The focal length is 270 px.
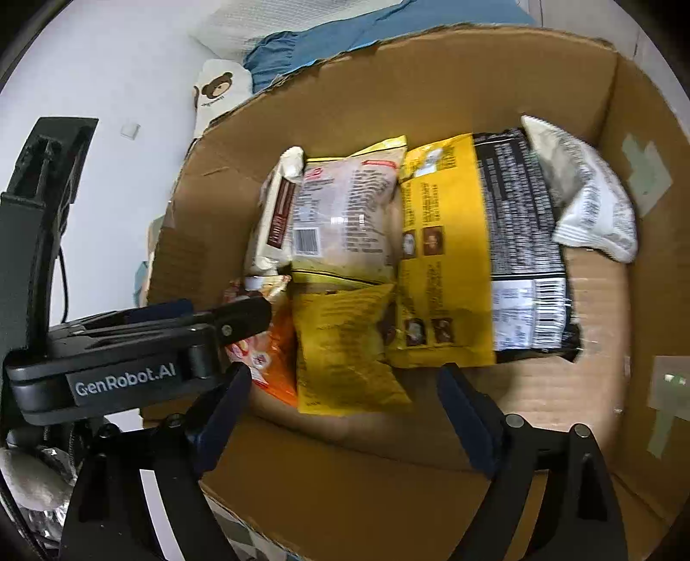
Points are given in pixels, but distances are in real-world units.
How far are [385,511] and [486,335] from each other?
0.331 ft

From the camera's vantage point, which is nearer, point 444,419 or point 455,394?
point 455,394

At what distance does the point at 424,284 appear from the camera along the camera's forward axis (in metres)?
0.139

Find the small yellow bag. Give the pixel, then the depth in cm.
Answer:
(345,350), 13.9 cm

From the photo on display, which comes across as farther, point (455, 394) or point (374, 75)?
point (374, 75)

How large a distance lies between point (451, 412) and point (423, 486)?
62mm

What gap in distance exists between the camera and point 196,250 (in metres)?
0.177

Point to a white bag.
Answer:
[591,194]

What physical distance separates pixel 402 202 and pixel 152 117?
118.8cm

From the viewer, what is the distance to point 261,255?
0.170 m

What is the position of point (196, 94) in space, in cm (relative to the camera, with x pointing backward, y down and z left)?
(-81.2, -90.1, 67.5)

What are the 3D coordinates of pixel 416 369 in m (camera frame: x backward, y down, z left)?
(-0.151, 0.046, -0.042)

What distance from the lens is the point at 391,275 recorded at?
5.85 inches

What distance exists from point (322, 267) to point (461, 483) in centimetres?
15.1

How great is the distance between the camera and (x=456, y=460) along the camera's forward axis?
12.8cm

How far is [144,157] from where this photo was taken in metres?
0.710

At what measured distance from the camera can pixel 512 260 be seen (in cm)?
11.3

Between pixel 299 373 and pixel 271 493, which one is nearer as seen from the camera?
pixel 271 493

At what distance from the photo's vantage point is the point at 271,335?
155mm
